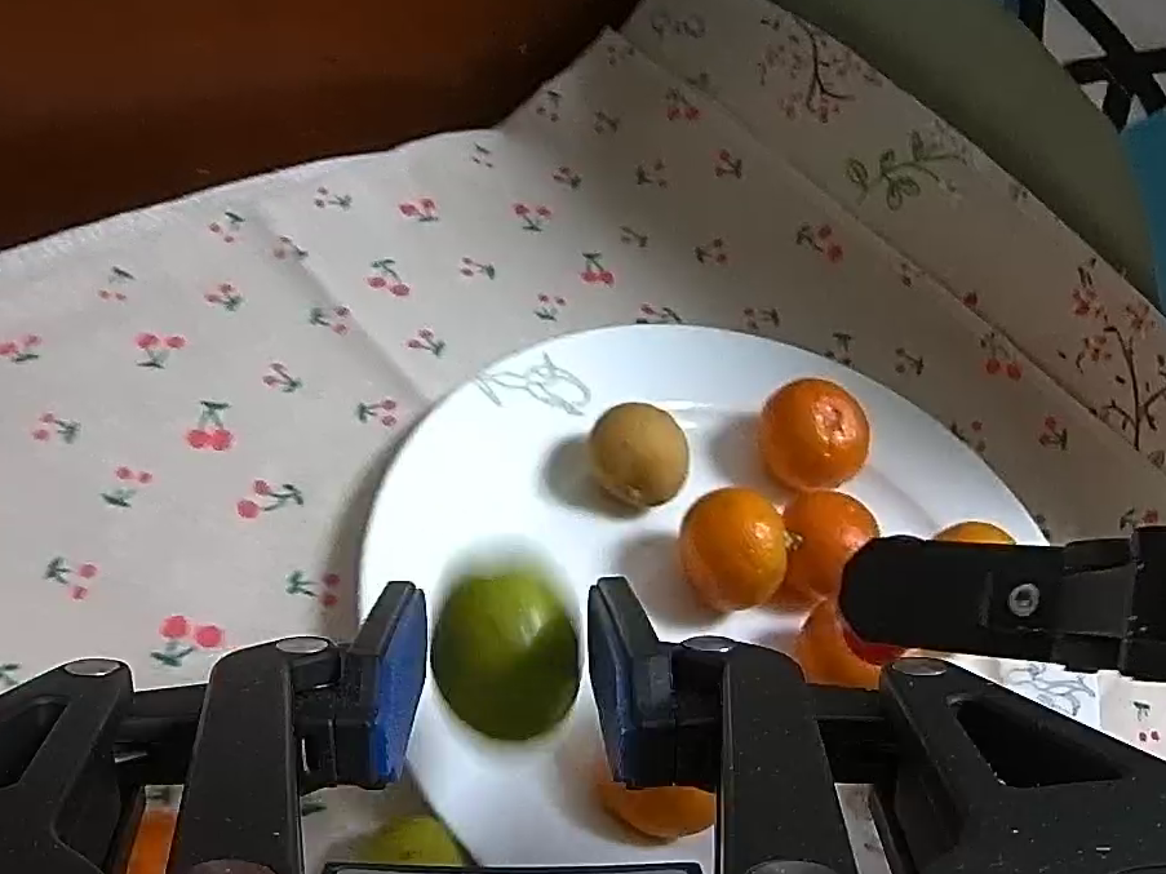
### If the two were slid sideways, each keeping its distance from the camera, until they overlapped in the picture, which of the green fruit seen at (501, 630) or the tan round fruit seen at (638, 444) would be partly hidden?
the tan round fruit

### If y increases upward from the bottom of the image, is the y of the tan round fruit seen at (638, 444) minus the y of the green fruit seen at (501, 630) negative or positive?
positive

